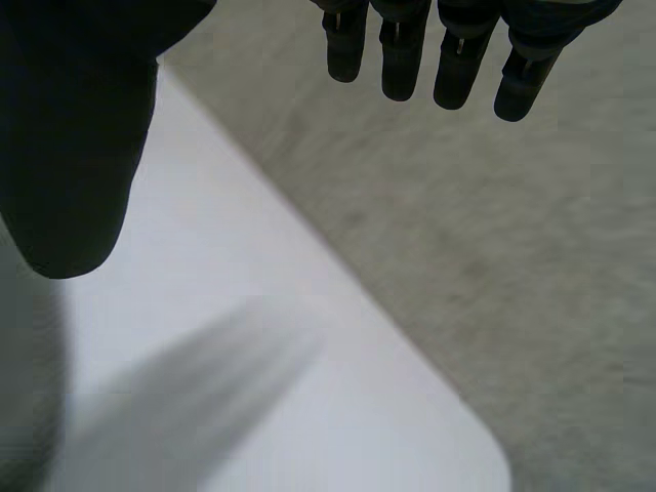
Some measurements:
Between the spot at pixel (112,372) and the spot at pixel (562,350), the one closer to the camera is the spot at pixel (112,372).
From where the picture was taken, the spot at pixel (241,410) is about 33.3 centimeters away.
From the lens, the spot at pixel (552,261) is about 56.8 centimeters away.
Checking the spot at pixel (569,180) against the spot at pixel (142,406), the one with less depth is the spot at pixel (142,406).
Seen from the camera, the spot at pixel (67,305) lies at a depth of 29.2 centimeters.
The spot at pixel (569,180) lies at a distance from the spot at pixel (562,350) of about 24.3 centimeters.
